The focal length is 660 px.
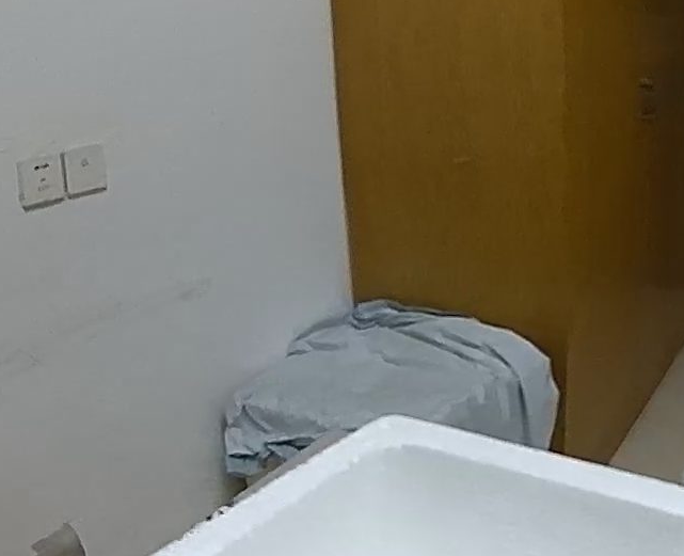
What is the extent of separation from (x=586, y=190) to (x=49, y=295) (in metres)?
1.129

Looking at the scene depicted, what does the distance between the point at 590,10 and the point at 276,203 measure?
2.774 feet

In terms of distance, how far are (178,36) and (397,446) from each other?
46.25 inches

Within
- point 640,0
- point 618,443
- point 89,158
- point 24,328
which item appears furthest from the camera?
point 618,443

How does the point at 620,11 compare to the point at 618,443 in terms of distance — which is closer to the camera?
the point at 620,11

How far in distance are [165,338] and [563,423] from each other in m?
0.915

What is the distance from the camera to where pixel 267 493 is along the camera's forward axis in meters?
0.236

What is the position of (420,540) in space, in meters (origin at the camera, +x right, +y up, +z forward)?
(0.033, -0.112, 0.263)

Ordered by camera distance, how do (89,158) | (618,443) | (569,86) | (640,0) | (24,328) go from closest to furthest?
(24,328)
(89,158)
(569,86)
(640,0)
(618,443)

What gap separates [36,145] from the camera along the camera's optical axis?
3.371 ft

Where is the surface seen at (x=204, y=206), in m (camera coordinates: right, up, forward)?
(-0.284, 0.153, 1.329)

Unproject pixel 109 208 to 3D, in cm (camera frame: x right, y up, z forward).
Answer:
(-42.8, 14.0, 115.4)

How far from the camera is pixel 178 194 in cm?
127.4

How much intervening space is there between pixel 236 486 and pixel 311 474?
1277 mm

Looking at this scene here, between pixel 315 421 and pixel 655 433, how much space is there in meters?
1.348

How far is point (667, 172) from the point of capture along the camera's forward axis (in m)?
2.078

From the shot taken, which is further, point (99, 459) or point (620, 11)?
point (620, 11)

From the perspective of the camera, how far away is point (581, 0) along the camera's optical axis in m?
1.294

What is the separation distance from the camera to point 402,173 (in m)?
1.546

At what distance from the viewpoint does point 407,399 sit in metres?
1.226

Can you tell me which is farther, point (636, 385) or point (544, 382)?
point (636, 385)

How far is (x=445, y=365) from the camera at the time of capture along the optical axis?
1335 millimetres

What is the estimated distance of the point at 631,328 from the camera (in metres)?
1.854
